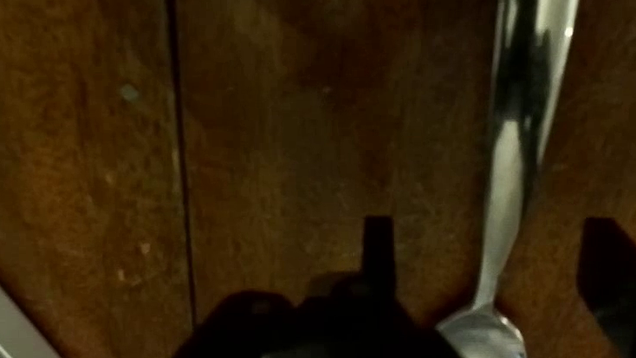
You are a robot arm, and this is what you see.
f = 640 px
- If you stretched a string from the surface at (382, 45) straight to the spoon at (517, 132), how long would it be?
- 3.9 cm.
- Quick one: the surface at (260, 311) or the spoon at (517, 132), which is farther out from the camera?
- The spoon at (517, 132).
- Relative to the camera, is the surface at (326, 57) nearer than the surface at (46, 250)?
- Yes.
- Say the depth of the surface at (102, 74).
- 15.5 cm.
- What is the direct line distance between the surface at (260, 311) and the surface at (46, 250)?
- 10.6 cm.
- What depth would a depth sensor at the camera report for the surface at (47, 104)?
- 16.2 cm.
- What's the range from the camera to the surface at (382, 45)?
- 14.5 cm.
